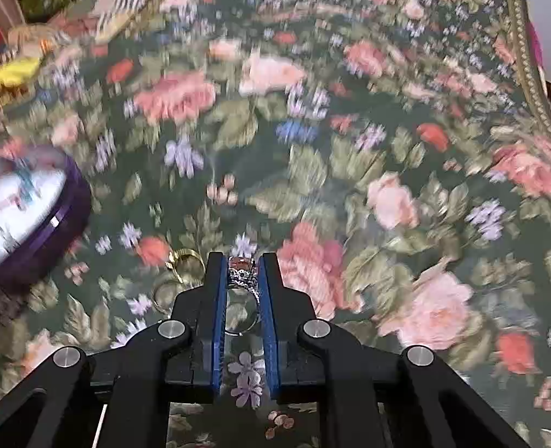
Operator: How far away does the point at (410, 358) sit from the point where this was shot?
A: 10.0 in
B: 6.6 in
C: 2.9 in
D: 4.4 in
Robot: C
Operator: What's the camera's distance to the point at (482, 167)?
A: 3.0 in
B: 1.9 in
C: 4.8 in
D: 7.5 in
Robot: D
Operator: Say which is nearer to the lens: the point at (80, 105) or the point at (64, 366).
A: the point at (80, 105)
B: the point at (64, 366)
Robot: B
